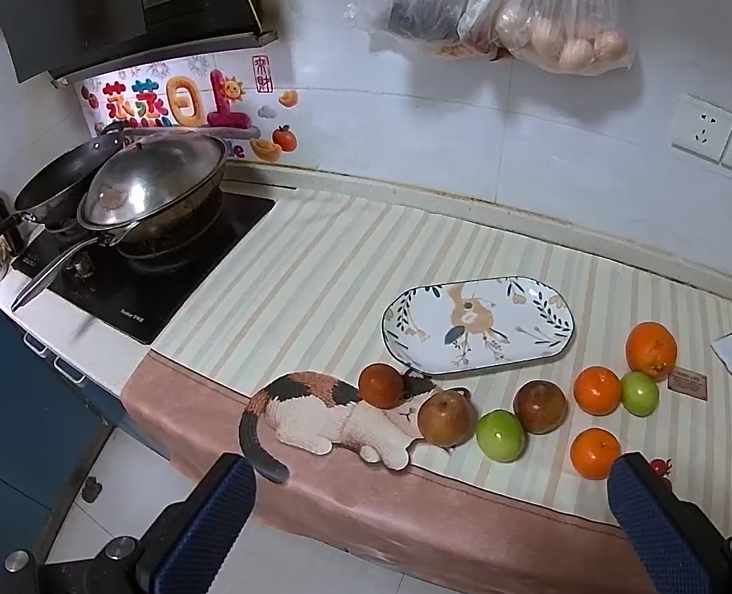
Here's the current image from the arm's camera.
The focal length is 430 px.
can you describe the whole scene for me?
it's a kitchen counter covered with a striped cloth, with a patterned plate and a bunch of round fruits laid out near a picture of a sleeping cat. a stove with pans is on the left, and clear plastic bags hang against the tiled wall. two dark gripper fingers poke in at the bottom.

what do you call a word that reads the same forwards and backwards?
it's called a palindrome.

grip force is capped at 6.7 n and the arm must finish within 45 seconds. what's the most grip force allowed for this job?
the grip force is capped at 6.7 n.

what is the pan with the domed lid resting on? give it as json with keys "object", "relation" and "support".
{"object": "pan with domed lid", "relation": "on", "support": "black cooktop"}

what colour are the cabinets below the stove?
they're dark blue.

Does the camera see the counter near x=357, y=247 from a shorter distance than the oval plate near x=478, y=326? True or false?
False

